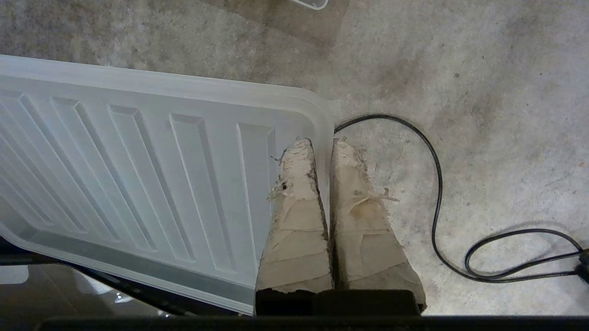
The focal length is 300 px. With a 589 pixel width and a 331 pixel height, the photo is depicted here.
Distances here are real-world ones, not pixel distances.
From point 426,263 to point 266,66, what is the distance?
0.442m

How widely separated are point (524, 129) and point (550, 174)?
99 millimetres

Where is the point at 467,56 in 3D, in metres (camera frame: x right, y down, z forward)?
(0.242, -0.156, 0.412)

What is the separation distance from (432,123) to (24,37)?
0.609 m

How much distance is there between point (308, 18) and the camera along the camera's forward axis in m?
0.401

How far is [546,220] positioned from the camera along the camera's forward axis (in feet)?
1.658

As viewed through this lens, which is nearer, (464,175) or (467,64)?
(467,64)

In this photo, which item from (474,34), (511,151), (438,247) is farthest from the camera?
(438,247)

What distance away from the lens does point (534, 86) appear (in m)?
0.425

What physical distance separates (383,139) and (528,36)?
0.238 metres

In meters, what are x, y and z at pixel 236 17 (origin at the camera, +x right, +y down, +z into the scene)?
(-0.081, -0.205, 0.402)

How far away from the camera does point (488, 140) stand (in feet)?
1.487

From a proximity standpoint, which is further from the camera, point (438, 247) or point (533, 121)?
point (438, 247)

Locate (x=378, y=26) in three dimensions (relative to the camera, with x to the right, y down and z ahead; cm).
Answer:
(11.3, -19.2, 40.2)

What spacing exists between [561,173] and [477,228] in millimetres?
155

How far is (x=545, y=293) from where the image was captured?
55.8 cm

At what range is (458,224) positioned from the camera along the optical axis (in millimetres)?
507

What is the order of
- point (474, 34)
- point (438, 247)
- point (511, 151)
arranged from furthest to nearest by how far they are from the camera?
point (438, 247) → point (511, 151) → point (474, 34)

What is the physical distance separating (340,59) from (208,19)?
19.1cm

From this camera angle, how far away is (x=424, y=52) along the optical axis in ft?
1.350

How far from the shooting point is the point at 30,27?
41.3 cm

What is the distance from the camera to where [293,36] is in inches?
16.10
